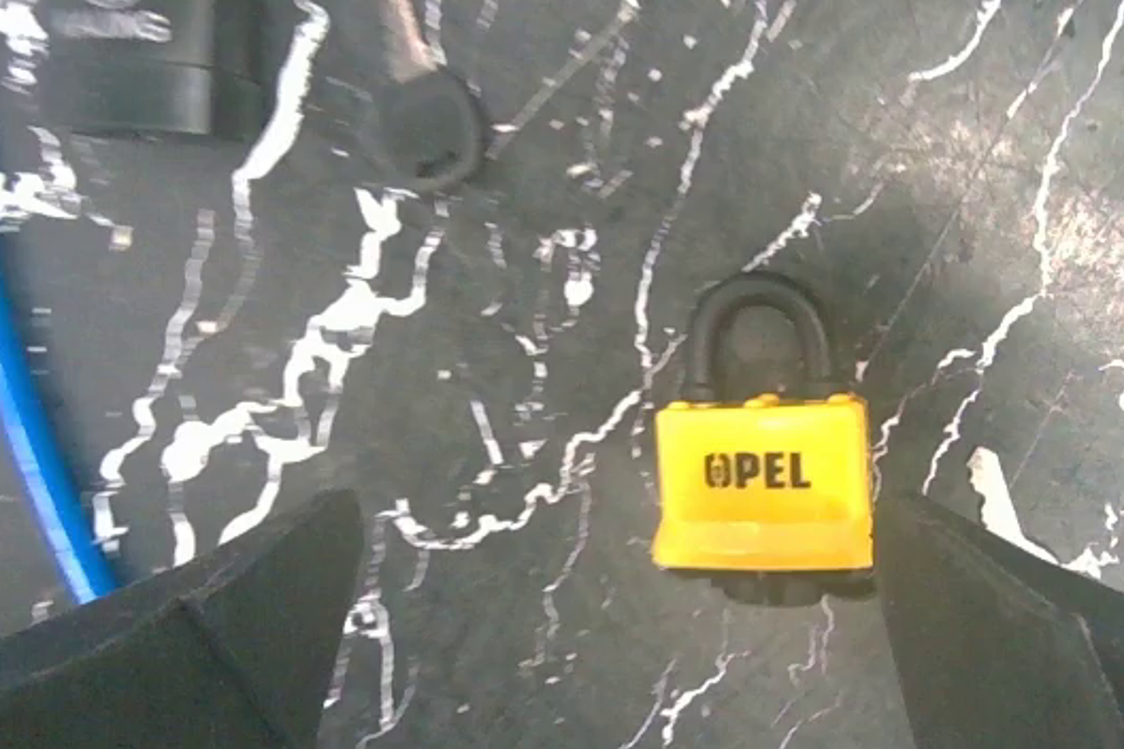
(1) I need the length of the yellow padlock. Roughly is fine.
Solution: 0.05 m
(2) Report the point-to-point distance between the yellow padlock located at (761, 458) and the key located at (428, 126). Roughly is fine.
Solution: 0.09 m
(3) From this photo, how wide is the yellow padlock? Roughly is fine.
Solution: 0.03 m
